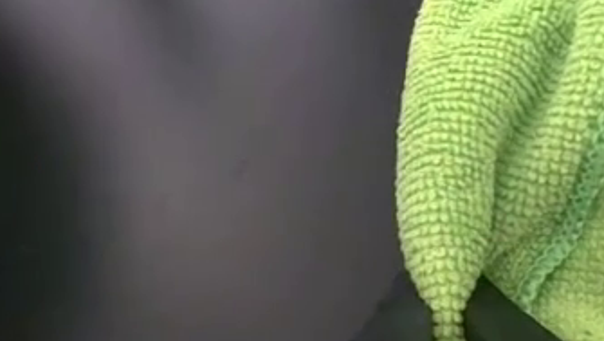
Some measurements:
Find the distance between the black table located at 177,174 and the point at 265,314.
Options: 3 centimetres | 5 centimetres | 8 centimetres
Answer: 5 centimetres
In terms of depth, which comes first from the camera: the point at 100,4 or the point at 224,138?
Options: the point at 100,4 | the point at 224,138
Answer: the point at 224,138
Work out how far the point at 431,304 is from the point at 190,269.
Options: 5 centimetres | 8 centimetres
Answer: 8 centimetres
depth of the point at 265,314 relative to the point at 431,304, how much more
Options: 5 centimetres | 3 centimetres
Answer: 5 centimetres
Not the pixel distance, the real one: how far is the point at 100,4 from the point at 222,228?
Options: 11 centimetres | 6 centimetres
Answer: 11 centimetres
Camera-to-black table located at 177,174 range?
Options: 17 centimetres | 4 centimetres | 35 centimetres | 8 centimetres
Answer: 17 centimetres
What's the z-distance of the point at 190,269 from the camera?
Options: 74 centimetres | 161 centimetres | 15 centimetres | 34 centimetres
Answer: 15 centimetres
